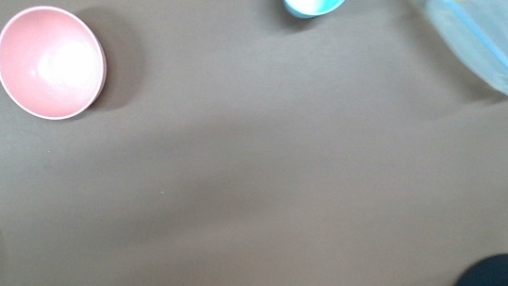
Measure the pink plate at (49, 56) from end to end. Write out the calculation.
Real span ≈ 13.8 cm
Endpoints: (13, 98), (86, 25)
Span in pixels = √((86 − 13)² + (98 − 25)²) = 103 px
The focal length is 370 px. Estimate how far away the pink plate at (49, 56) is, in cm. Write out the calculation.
Depth = focal length × real span / span in pixels = 370 × 13.8 / 103 = 49.6 cm
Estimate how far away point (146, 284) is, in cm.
57.0
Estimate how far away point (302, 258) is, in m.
0.55
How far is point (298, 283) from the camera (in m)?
0.56
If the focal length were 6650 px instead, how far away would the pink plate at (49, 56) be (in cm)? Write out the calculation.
Depth = focal length × real span / span in pixels = 6650 × 13.8 / 103 = 891.0 cm
